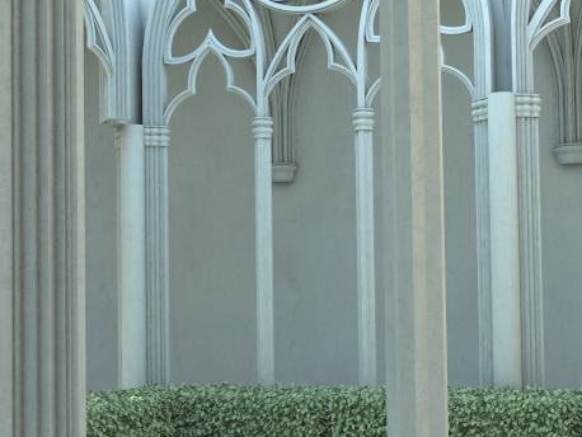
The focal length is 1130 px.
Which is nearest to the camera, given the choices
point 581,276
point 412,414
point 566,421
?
point 412,414

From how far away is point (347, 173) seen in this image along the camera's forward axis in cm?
1745

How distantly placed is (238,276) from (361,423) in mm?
6880

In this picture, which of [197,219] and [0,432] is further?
[197,219]

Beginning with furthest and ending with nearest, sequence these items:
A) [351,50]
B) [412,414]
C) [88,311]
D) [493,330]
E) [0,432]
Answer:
[88,311], [351,50], [493,330], [0,432], [412,414]

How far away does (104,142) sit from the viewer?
63.4 ft

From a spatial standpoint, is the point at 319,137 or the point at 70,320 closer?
the point at 70,320

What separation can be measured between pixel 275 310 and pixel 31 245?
13677 mm

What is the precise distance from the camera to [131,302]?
538 inches

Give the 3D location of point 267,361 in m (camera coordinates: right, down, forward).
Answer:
(-0.27, 1.68, 13.20)

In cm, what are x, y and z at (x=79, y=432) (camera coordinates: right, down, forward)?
(-79, 80, 421)

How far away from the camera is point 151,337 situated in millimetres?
13774

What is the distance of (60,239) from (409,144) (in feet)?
4.64

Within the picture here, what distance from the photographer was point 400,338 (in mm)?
3642

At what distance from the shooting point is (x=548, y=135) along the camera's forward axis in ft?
53.2

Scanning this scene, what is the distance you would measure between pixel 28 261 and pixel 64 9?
96cm

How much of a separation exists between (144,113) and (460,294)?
5584mm

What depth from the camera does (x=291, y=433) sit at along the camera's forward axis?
39.4 feet

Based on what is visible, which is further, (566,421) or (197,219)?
(197,219)

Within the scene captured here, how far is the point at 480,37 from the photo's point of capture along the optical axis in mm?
12303

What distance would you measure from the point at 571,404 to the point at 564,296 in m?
5.38

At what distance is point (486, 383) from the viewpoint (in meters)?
12.1

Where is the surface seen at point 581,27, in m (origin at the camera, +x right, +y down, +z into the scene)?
(4.10, -2.70, 15.82)
